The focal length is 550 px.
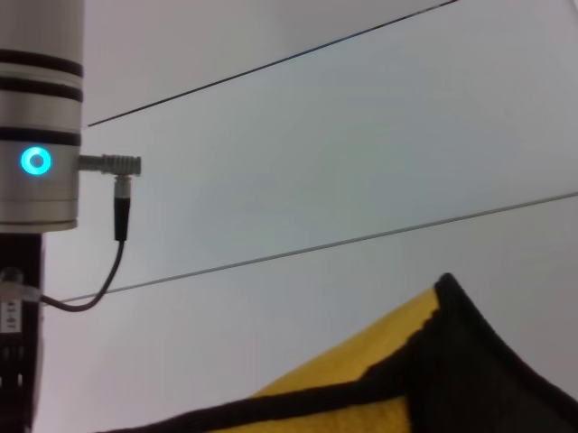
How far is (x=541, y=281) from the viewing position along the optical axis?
1.818 ft

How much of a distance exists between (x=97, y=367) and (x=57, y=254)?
21.4 cm

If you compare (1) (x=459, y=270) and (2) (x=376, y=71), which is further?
(2) (x=376, y=71)

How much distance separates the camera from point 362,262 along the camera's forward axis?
2.062 feet

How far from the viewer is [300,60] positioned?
839mm

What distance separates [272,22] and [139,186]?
0.315 m

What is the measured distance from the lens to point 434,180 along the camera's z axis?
0.651 m

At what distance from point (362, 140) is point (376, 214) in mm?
117

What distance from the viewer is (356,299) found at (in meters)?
0.608

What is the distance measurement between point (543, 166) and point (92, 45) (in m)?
0.663

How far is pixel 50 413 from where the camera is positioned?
67.8 cm

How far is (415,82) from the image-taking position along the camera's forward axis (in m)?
0.737

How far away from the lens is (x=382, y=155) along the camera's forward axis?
695mm

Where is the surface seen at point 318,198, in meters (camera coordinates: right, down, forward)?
(0.045, -0.025, 0.696)

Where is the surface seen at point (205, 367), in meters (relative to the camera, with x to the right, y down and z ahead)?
(-0.089, 0.171, 0.632)

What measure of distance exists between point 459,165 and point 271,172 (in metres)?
0.243

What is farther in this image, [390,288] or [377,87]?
[377,87]

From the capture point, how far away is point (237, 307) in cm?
65.8

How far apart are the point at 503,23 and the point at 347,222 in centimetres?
34.7

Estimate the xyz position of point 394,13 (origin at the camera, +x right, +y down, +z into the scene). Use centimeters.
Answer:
(16.2, -29.9, 80.6)

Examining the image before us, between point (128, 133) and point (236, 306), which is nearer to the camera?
point (236, 306)
